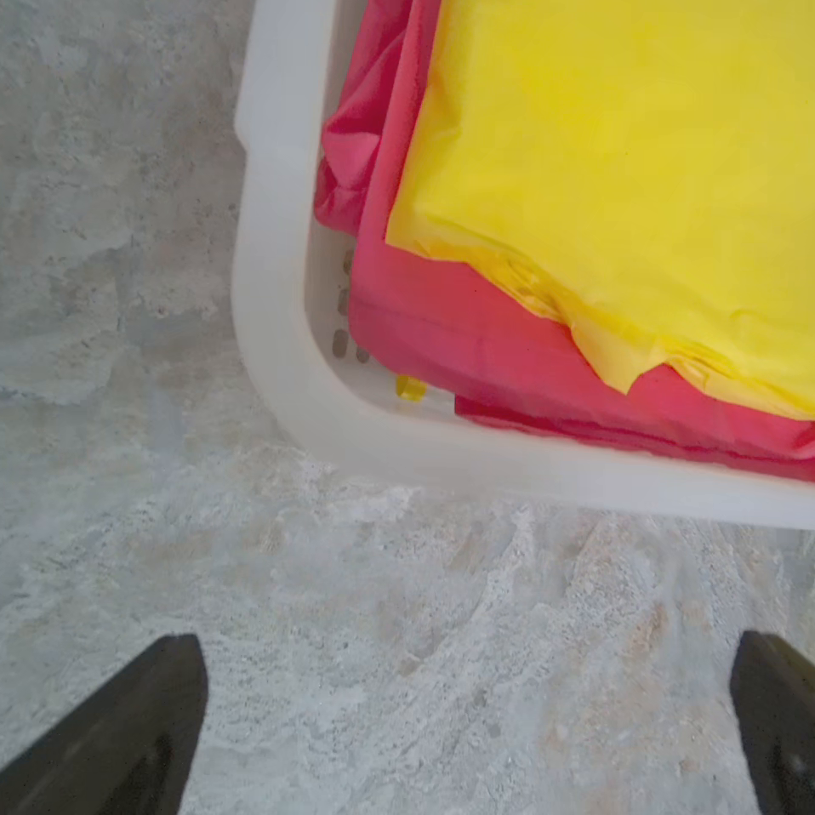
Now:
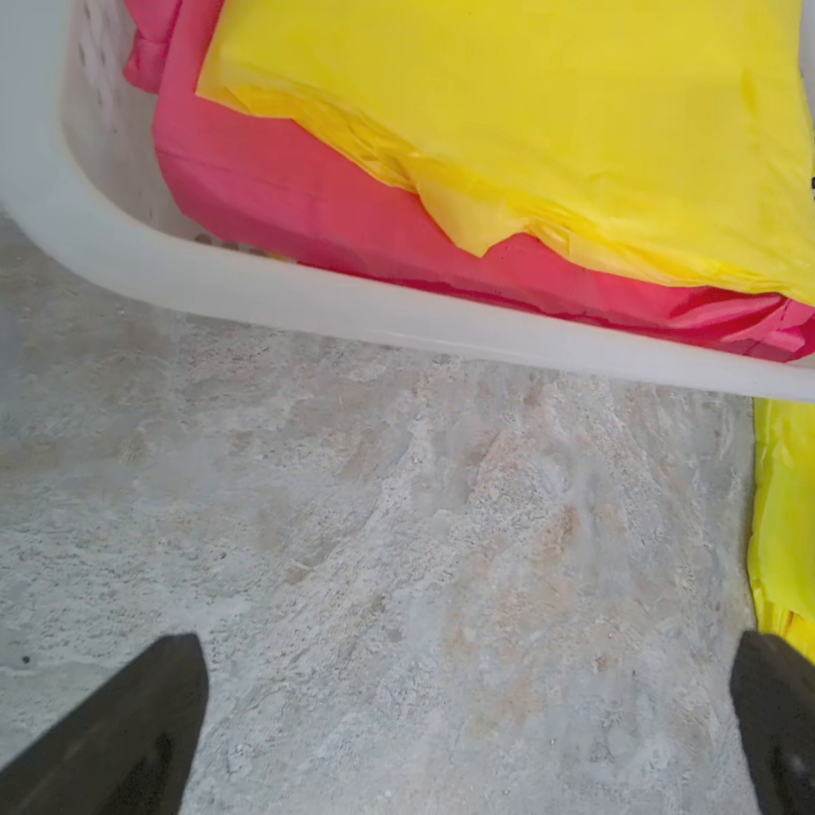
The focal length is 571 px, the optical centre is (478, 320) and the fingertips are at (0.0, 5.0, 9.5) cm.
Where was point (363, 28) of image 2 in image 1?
[536, 177]
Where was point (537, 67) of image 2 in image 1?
[686, 205]
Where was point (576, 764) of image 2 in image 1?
out of view
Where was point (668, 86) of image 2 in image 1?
[805, 216]
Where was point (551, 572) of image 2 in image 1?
[640, 670]
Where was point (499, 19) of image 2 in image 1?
[654, 159]
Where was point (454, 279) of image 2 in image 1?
[601, 417]
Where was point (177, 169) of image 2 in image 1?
[367, 317]
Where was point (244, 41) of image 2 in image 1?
[434, 196]
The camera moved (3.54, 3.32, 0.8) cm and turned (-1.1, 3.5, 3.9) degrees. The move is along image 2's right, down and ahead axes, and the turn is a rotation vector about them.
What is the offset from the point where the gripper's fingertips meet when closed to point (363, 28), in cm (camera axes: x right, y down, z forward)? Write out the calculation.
In image 1: (536, 177)
Lens distortion: small
Corrected for the turn = (536, 177) rotated by (1.1, -3.5, -3.9) degrees = (491, 163)
Parallax in y = 163 - 28 = 135 px
Pixels from centre = 163 - 320 = -157 px
Depth = (focal length * move down - pixels from centre * move ahead) / parallax = (571 * 3.32 - (-157) * 0.8) / 135 = (1895.72 - (-125.6)) / 135 = 2021.32 / 135 = 15.0 cm
Right of the camera: about -3.0 cm
Down from the camera: about -7.2 cm
From the fingertips = (right, down, depth) - fingertips = (-3.0, -7.2, 15.0) - (0.0, 5.0, 9.5) = (-3.0, -12.2, 5.5) cm
Is that point where the fingertips would close? no
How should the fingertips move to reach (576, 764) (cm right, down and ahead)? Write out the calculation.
In image 1: out of view, so can't triangulate
Estimated depth: about 25.0 cm
Right of the camera: about 4.3 cm
Down from the camera: about 18.2 cm
From the fingertips = (right, down, depth) - fingertips = (4.3, 18.2, 25.0) - (0.0, 5.0, 9.5) = (4.3, 13.2, 15.5) cm
Is that point where the fingertips would close? no
